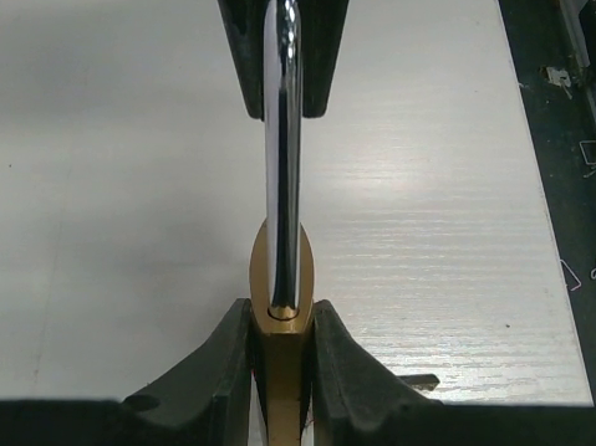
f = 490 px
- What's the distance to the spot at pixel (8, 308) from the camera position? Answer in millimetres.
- 172mm
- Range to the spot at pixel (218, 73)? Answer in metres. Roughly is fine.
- 0.22m
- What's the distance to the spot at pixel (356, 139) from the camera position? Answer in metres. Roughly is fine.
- 0.20m
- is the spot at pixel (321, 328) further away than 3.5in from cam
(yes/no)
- yes
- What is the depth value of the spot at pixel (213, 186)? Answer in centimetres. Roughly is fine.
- 19cm
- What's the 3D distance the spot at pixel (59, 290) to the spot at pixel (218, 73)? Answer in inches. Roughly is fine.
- 4in
